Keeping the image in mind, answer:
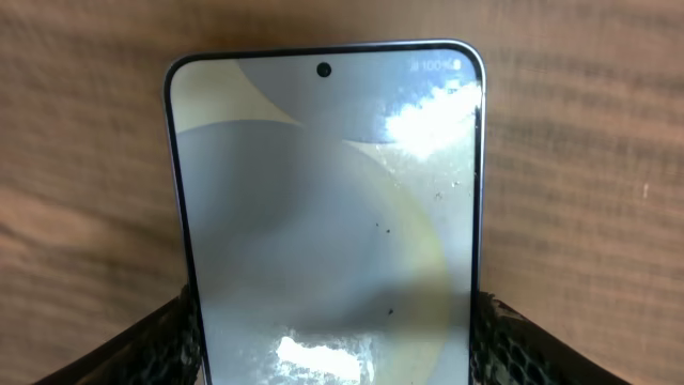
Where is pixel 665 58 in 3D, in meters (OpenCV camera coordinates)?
(0.089, -0.037, 0.094)

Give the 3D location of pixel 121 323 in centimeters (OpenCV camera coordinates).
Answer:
(-6.4, 3.7, 9.9)

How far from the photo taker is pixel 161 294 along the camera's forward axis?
0.10 metres

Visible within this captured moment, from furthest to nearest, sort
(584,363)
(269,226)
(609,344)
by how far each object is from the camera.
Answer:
1. (609,344)
2. (269,226)
3. (584,363)

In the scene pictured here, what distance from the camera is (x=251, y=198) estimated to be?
0.09 meters

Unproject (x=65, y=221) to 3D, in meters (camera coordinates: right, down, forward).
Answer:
(-0.075, 0.008, 0.093)

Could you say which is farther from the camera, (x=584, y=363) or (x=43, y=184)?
(x=43, y=184)

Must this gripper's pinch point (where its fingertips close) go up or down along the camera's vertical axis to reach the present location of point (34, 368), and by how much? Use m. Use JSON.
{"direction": "down", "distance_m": 0.017}

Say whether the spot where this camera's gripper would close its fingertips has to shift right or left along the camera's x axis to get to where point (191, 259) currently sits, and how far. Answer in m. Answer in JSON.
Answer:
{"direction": "left", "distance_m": 0.039}

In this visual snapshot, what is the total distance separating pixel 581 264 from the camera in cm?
10.4

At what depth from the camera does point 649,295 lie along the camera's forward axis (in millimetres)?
108

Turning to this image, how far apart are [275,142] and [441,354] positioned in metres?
0.07

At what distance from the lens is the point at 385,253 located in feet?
0.30

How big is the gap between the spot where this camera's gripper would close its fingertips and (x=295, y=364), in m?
0.02

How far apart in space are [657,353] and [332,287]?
11.1 centimetres

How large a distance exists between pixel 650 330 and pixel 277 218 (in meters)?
0.12

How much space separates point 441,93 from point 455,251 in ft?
0.14

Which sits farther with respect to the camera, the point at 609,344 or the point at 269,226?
the point at 609,344

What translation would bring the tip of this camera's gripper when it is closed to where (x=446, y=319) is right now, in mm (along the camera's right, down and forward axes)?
(29, 1, 0)

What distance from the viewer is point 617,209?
102mm

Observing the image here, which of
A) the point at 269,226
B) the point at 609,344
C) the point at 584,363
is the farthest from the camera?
the point at 609,344

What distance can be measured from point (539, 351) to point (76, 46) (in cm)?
12.5

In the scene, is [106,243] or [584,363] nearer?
[584,363]

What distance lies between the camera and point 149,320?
0.07 metres

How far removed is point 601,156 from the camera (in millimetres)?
98

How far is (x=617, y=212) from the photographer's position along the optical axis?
0.10 m

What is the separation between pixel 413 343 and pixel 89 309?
0.09m
